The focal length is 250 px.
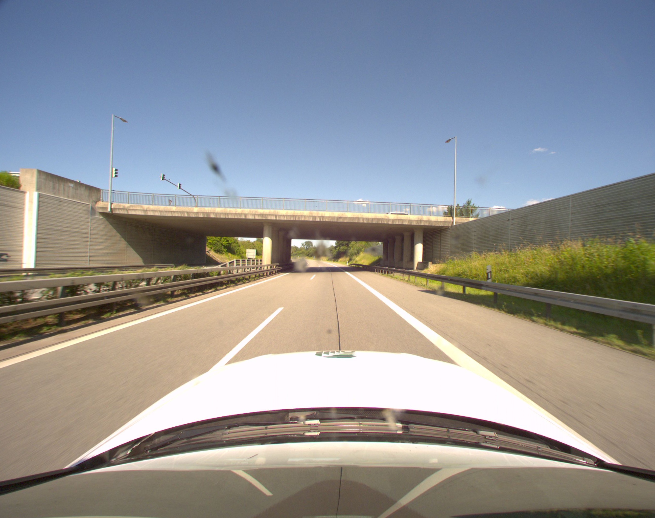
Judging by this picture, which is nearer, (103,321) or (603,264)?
(103,321)

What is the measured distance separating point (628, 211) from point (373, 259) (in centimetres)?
4330

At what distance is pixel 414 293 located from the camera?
10.7 meters

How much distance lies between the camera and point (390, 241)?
37835 mm

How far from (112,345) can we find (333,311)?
498 cm

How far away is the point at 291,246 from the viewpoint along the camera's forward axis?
41.2 metres

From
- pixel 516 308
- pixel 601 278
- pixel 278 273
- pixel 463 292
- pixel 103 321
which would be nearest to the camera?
pixel 103 321

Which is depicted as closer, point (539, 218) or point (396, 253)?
point (539, 218)

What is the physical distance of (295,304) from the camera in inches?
341

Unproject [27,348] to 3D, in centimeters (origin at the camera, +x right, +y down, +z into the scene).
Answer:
(-574, 169, 462)

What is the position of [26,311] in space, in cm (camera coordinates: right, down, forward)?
(-603, 105, 483)

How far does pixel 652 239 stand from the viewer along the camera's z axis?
9266 millimetres

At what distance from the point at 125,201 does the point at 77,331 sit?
2359 centimetres

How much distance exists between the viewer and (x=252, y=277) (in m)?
20.5

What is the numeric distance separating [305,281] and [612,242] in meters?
15.9

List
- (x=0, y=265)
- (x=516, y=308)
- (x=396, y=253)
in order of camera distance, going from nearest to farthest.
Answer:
(x=516, y=308)
(x=0, y=265)
(x=396, y=253)

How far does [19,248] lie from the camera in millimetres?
17614

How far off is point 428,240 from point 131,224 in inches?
1332

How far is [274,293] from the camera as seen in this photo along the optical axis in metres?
11.7

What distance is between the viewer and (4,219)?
55.1 ft

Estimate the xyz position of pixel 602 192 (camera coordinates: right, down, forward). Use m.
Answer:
(12.19, -2.90, 11.06)

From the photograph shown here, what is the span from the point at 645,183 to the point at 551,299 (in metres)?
8.96

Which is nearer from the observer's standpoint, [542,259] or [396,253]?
[542,259]
